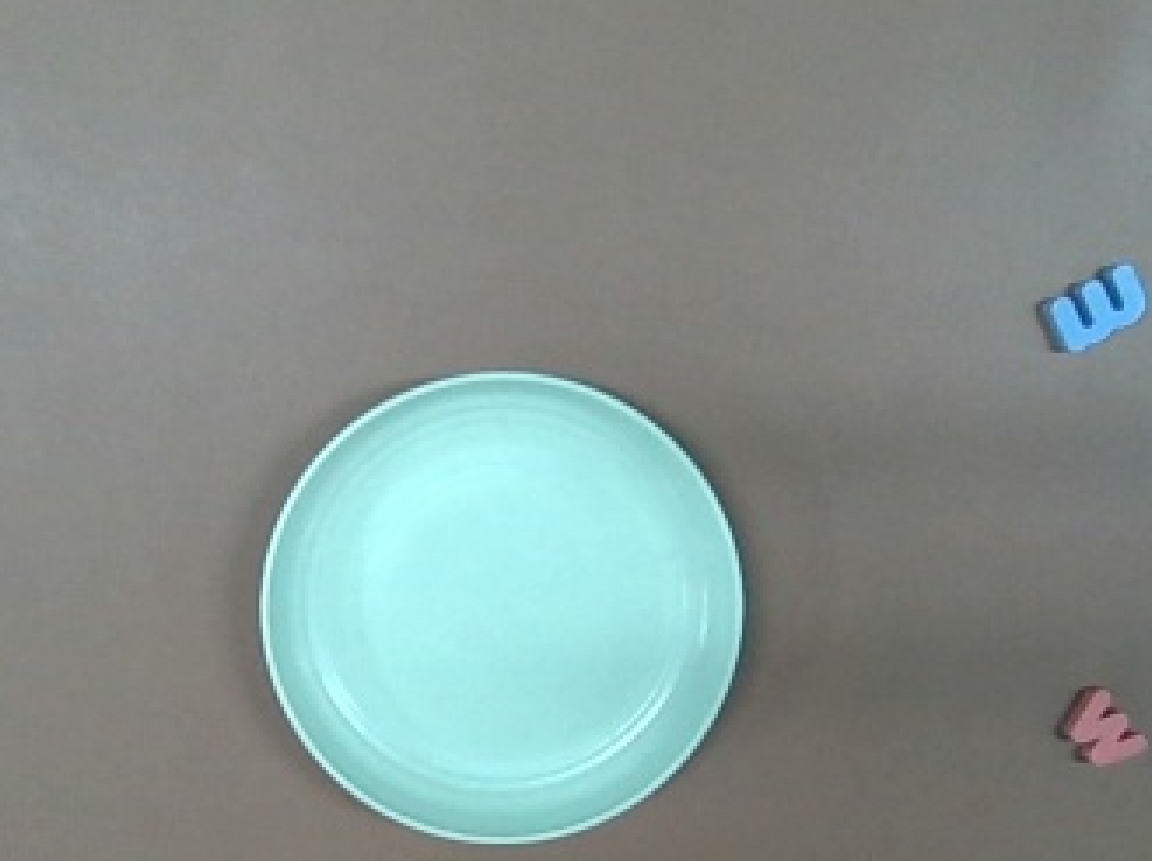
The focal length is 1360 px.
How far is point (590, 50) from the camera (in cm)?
54.1
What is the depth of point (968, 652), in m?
0.59
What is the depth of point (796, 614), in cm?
58.9
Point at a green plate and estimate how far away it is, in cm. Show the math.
Pixel: (502, 561)
Opposite edges: (264, 607), (740, 607)
Size in the image = 740 − 264 = 476 px
Physical size ≈ 19.8 cm
Depth = focal length × physical size / size in the image = 1360 × 19.8 / 476 = 56.6 cm
